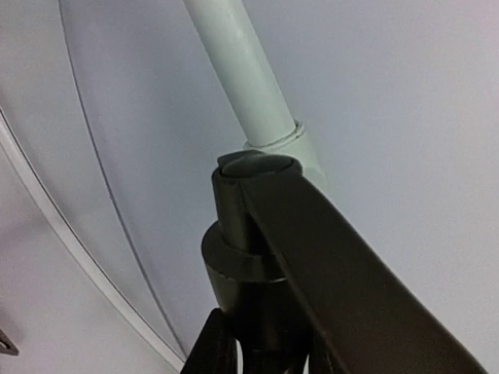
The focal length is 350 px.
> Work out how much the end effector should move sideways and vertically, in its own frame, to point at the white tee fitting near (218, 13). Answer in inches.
1.0 in left, 2.9 in up
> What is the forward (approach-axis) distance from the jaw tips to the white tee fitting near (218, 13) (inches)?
4.4 in
